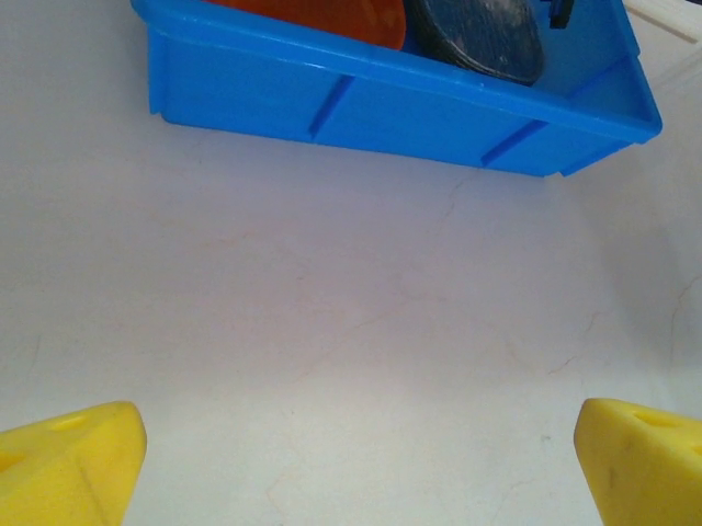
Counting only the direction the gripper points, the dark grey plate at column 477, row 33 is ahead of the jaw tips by 36.3 cm.
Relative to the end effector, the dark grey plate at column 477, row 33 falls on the right.
